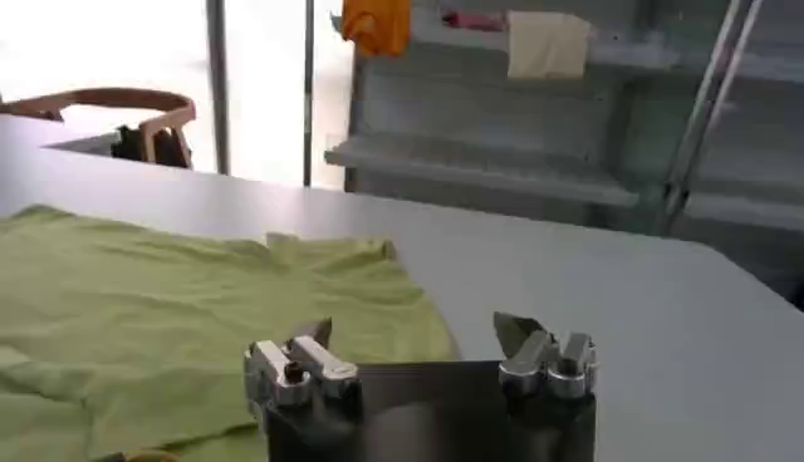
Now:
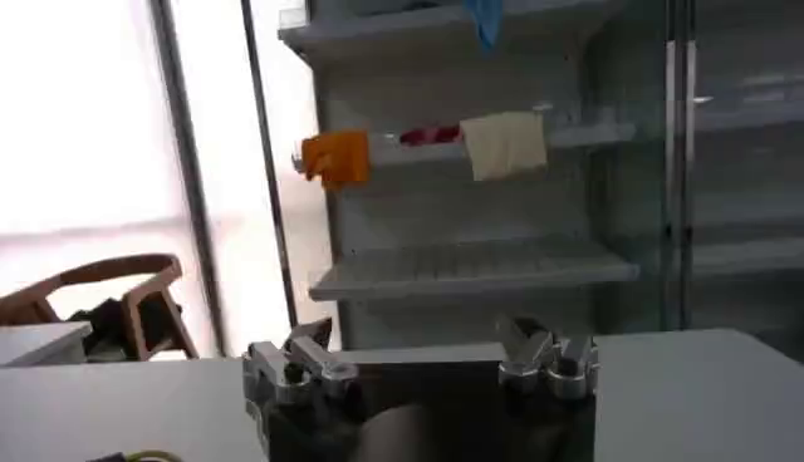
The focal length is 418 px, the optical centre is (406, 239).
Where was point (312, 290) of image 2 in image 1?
[327, 153]
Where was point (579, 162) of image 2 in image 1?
[612, 87]
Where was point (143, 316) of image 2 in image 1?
[157, 148]
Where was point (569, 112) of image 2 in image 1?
[618, 30]
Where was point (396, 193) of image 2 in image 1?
[424, 79]
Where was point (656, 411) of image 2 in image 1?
[622, 280]
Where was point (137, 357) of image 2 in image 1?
hidden
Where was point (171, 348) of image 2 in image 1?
hidden
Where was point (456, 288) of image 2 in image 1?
[464, 179]
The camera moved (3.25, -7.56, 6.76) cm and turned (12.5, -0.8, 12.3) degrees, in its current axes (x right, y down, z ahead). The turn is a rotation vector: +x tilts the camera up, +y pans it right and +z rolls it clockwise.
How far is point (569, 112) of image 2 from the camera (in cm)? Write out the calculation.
Match in image 1: (618, 30)
Lens distortion: small
Without the rotation = (618, 30) rotated by (-12.5, 0.8, -12.3) degrees = (570, 96)
Disparity in y = 96 − 112 = -16 px
Pixels from centre = 96 − 239 = -143 px
Depth = (focal length × move down − pixels from centre × move ahead) ÷ disparity = (418 × (-7.56) − (-143) × 6.76) ÷ (-16) = (-3160.08 − (-966.68)) ÷ (-16) = -2193.4 ÷ (-16) = 137.1 cm
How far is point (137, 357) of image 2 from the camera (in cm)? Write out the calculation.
Match in image 1: hidden, so can't triangulate
Estimated depth ≈ 143.9 cm
